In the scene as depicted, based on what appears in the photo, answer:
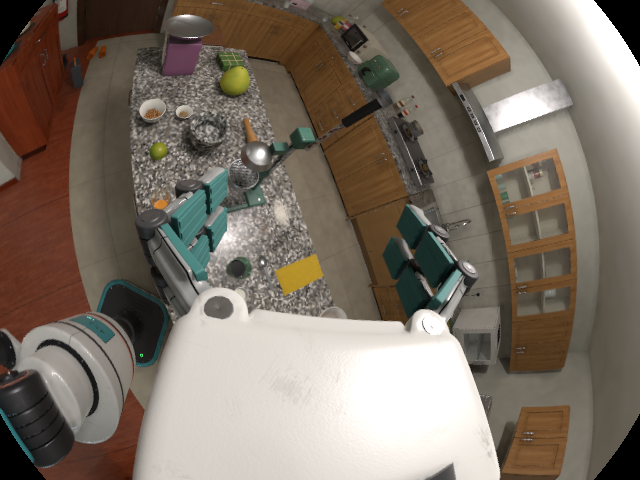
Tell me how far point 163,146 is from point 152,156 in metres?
0.056

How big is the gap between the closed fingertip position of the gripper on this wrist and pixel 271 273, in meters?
0.736

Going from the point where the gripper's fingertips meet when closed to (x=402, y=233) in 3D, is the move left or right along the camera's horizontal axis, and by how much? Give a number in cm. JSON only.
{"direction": "right", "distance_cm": 6.1}

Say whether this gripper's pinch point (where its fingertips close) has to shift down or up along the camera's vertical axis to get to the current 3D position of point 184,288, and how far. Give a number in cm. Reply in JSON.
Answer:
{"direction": "down", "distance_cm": 3.1}

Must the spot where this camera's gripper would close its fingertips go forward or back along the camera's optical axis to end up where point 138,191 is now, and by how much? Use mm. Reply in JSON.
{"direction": "forward", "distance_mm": 421}

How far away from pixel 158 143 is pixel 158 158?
0.189ft

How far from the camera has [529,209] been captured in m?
1.170

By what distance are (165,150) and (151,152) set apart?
0.057 metres

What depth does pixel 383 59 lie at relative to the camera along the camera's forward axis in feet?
4.918

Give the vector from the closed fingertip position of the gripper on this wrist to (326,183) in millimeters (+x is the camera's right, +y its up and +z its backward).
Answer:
(74, 593, -2166)

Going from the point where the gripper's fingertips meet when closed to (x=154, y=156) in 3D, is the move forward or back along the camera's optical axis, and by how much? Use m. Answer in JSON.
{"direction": "forward", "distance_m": 0.454}

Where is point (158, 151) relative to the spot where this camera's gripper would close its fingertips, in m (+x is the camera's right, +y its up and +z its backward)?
(-0.583, 0.305, -0.453)

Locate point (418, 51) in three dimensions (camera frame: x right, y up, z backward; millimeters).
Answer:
(1068, 2044, -1583)

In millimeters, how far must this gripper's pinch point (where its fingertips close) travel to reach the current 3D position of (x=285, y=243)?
775

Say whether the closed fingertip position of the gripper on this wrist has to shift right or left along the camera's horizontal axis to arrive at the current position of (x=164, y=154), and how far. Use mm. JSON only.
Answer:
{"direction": "left", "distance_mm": 574}

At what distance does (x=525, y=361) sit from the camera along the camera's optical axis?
130.9 centimetres

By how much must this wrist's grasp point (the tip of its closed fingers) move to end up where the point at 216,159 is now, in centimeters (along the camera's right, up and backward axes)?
(-41.3, 30.8, -62.9)

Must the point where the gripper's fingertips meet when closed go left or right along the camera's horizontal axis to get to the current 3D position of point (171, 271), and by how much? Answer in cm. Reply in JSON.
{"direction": "left", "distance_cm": 4.4}

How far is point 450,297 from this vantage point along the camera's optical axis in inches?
2.89

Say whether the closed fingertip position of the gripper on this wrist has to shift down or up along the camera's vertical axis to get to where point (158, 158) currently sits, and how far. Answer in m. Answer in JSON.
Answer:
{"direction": "up", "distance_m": 0.285}
